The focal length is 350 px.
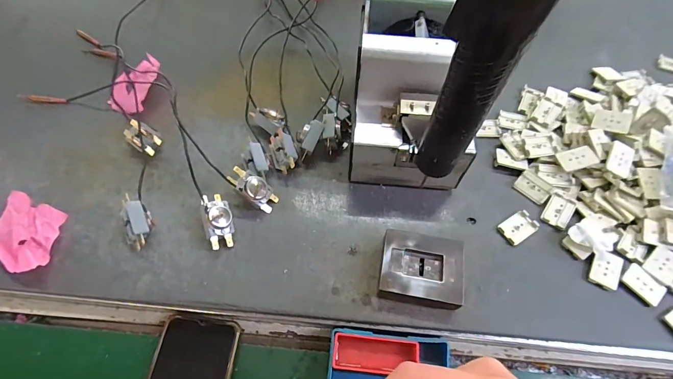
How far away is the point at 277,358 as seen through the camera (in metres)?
0.360

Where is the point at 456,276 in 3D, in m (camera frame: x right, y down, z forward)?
(0.118, 0.086, 0.347)

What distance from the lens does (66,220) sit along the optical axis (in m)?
0.388

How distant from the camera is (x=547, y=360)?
14.29 inches

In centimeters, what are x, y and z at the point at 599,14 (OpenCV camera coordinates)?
(39.8, -26.5, 53.6)

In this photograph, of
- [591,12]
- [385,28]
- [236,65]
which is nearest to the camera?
[385,28]

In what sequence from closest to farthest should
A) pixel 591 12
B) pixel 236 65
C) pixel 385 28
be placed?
1. pixel 385 28
2. pixel 236 65
3. pixel 591 12

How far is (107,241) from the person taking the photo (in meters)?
0.381

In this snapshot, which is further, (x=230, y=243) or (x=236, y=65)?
(x=236, y=65)

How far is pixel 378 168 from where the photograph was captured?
389 millimetres

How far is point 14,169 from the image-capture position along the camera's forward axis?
41.5cm

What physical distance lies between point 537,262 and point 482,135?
0.552 feet

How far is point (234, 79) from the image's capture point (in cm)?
46.0

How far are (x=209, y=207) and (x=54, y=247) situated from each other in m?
0.166

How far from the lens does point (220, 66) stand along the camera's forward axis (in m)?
0.460

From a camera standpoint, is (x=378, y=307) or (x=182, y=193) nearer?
(x=378, y=307)

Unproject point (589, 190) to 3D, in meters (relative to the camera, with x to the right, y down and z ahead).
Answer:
(0.290, 0.001, 0.406)

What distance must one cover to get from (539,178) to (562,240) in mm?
76

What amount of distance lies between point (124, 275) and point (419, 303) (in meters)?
0.299

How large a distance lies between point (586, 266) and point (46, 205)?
1.924 ft

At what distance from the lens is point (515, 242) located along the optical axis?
386 mm

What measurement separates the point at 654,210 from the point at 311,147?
15.01 inches

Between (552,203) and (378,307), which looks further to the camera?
(552,203)
